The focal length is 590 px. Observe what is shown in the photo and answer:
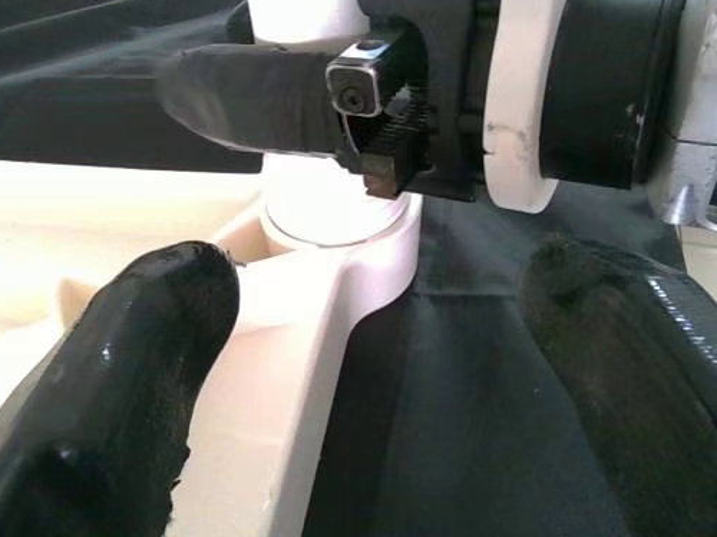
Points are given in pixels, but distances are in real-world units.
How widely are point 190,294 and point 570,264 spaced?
57mm

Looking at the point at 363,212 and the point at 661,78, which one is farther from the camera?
the point at 363,212

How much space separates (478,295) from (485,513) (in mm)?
87

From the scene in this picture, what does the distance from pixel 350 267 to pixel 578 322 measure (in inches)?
5.12

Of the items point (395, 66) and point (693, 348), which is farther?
point (395, 66)

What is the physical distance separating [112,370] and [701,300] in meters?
0.07

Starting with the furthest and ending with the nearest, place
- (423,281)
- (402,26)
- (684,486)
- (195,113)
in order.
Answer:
(423,281)
(195,113)
(402,26)
(684,486)

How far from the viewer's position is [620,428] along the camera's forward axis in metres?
0.07

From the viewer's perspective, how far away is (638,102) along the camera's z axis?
0.340 ft

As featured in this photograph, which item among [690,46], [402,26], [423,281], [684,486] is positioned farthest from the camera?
[423,281]

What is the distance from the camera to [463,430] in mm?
204

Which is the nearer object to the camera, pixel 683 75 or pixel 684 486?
pixel 684 486

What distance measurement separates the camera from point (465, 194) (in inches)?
5.49

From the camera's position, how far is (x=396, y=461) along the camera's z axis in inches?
7.82

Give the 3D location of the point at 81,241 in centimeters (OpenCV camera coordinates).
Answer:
(-12.0, -1.2, 24.4)

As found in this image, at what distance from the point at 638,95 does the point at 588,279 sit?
1.69 inches

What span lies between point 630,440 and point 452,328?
0.521 ft

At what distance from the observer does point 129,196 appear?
9.40 inches

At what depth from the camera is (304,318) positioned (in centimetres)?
21.4

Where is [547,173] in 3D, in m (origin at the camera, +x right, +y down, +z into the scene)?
(0.040, -0.020, 0.124)

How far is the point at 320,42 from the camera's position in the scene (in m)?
0.14

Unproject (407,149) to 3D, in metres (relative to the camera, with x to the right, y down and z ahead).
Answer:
(0.011, -0.026, 0.127)

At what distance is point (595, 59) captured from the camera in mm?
106
